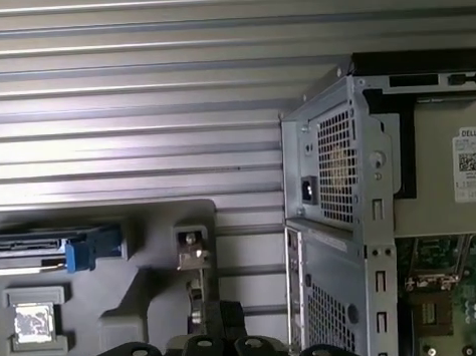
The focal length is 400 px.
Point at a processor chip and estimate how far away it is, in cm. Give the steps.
Position in the image: (34, 318)
Edge pixels: (14, 323), (52, 323)
Size in pixels = 52 - 14 = 38 px
Real size ≈ 3.5 cm
Distance from the camera = focal length * real size / size in pixels = 400 * 3.5 / 38 = 36.8 cm
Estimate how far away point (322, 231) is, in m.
0.275
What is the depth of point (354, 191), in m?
0.215
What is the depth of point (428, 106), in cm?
22.2
